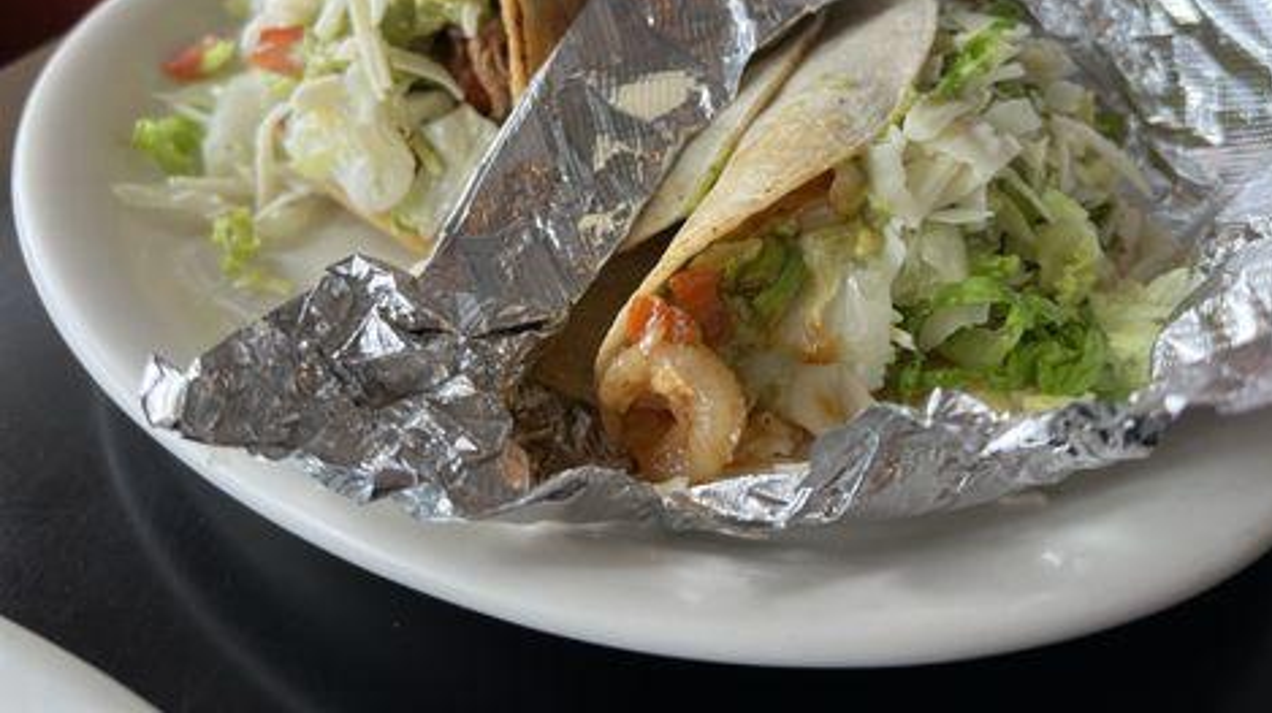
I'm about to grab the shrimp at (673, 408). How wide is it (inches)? 1.2 in
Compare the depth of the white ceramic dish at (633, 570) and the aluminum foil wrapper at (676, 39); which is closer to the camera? The white ceramic dish, it seems.
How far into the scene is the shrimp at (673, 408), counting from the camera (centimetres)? 44.1 cm, roughly.
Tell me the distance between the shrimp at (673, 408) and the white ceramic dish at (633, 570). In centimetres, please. About 4.6 cm, straight-line.
